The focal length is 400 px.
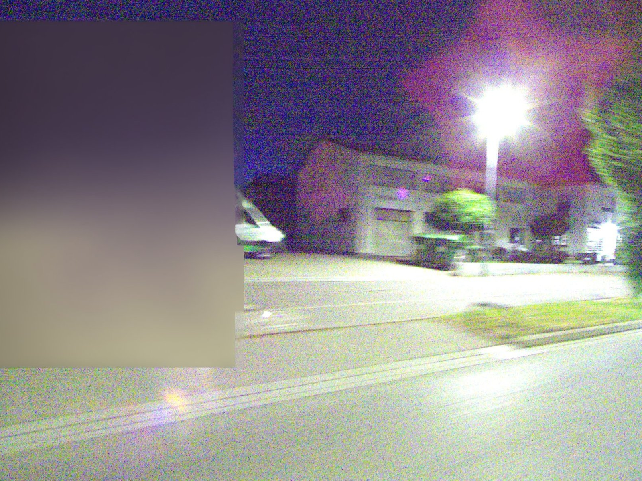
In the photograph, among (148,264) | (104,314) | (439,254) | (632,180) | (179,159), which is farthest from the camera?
(179,159)

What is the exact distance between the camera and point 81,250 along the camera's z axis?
950 cm

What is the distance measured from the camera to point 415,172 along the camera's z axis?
25.5m

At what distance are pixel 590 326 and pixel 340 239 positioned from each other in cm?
1924

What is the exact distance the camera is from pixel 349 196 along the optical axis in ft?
80.8

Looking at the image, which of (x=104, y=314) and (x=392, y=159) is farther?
(x=392, y=159)

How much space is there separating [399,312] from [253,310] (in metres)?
2.70

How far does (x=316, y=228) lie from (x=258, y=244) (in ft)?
40.1

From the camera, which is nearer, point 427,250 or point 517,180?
point 427,250

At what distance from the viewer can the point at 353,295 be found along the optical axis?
9.04 metres

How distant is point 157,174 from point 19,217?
128ft

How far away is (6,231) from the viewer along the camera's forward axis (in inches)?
349

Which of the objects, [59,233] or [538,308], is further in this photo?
[59,233]

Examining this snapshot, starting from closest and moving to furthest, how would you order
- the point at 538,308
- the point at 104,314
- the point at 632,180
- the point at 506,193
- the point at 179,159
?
the point at 104,314 < the point at 538,308 < the point at 632,180 < the point at 506,193 < the point at 179,159

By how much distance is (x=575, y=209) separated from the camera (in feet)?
92.1

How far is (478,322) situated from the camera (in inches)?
258

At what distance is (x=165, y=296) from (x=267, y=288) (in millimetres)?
2284

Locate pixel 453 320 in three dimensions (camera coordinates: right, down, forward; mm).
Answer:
(2313, 1346, 6740)

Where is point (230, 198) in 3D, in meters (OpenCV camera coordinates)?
(-3.62, -1.64, 16.32)

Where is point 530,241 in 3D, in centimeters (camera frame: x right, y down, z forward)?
(1675, 11, 3046)

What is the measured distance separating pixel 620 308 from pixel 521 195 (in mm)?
24670

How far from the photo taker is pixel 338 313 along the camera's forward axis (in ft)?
23.6

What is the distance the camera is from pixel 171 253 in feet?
50.3
